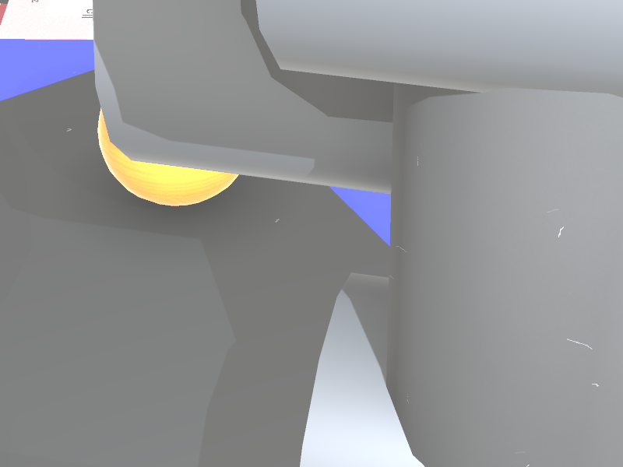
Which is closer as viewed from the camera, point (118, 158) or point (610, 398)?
point (610, 398)

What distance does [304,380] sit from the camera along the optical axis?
2.182 ft

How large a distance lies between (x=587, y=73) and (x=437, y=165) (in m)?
0.053

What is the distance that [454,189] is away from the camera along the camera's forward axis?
0.980 ft

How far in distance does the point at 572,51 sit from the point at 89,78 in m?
0.634

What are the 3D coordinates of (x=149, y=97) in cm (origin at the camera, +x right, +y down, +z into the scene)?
(-4.5, -3.8, 40.1)

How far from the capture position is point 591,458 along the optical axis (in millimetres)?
343

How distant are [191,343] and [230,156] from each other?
0.280 metres

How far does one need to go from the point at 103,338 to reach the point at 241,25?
33.0 centimetres

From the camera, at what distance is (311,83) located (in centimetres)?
37.5

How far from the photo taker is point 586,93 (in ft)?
0.868

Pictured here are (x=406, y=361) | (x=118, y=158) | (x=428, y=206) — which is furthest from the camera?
(x=118, y=158)

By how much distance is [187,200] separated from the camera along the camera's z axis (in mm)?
737

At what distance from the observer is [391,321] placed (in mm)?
359

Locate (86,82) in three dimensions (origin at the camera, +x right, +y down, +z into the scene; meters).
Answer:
(-0.133, -0.089, 0.849)

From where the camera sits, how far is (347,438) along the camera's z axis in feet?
1.233

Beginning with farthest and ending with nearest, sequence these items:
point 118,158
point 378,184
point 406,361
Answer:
point 118,158 → point 378,184 → point 406,361

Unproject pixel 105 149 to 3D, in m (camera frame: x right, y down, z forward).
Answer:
(-0.106, -0.043, 0.733)

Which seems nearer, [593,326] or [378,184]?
[593,326]

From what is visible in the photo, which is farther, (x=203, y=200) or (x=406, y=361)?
(x=203, y=200)

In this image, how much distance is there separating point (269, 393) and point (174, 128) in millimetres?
270

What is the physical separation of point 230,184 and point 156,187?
4.4cm

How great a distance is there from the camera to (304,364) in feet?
2.207
